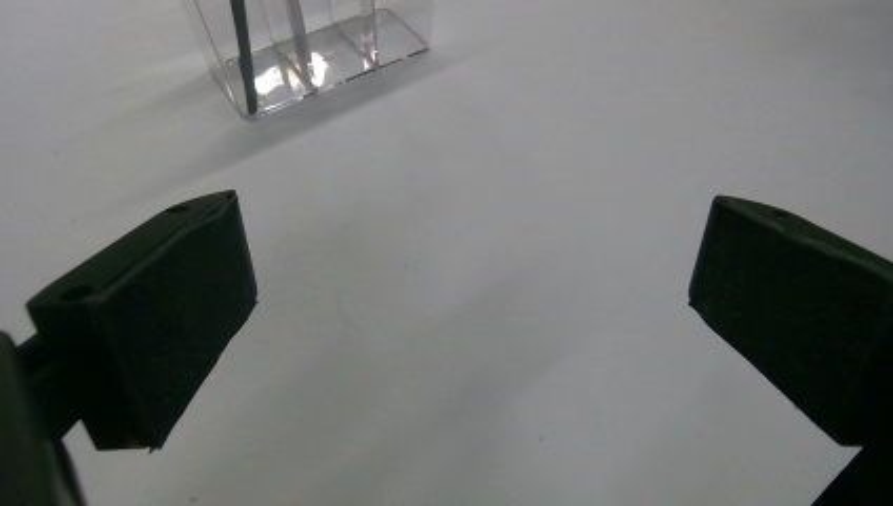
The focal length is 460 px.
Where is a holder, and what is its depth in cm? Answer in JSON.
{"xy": [287, 47], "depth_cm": 23.1}
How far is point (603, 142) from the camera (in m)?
0.256
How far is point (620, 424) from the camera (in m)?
0.173
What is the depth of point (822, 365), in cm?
6.7
